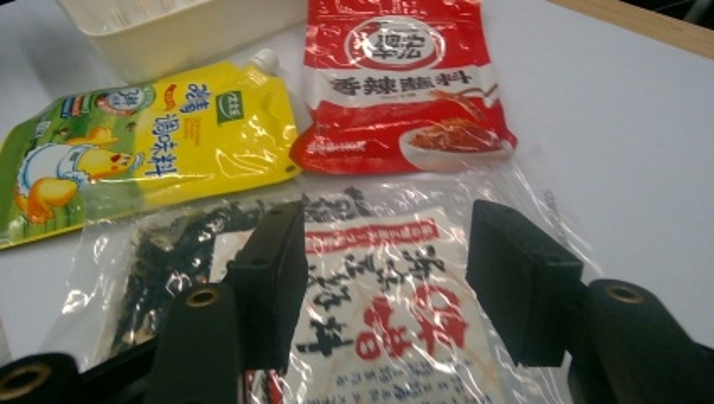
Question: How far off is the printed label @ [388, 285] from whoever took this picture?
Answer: It's about 17.0 centimeters away.

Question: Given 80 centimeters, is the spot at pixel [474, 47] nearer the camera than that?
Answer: Yes

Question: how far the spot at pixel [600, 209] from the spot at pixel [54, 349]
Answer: About 31.4 centimeters apart.

